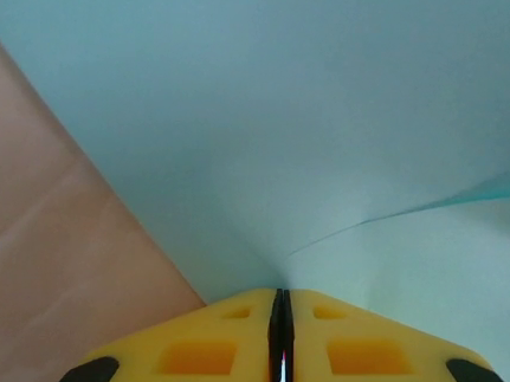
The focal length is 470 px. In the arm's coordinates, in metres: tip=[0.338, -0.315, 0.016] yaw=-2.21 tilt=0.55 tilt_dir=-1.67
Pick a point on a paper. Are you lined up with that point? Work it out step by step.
Paper: at (322, 31)
Going straight down, the gripper lands at: (265, 293)
Offset right in the picture ≈ 0.012 m
Offset up in the picture ≈ 0.055 m
Picture right, in the arm's axes = (cos(yaw), sin(yaw)) = (cos(-2.21), sin(-2.21)) = (-0.597, -0.803)
Picture up, in the arm's axes = (-sin(yaw), cos(yaw)) = (0.803, -0.597)
Move = offset right × picture right + offset up × picture up = 0.012 × (-0.597, -0.803) + 0.055 × (0.803, -0.597) = (0.037, -0.042) m
Target = tip + move = (0.338, -0.315) + (0.037, -0.042) = (0.375, -0.357) m
Length of the move = √(0.037² + (-0.042)²) = 0.056 m
Lined up (within 0.02 m)? 0.056 ≥ 0.02, so no
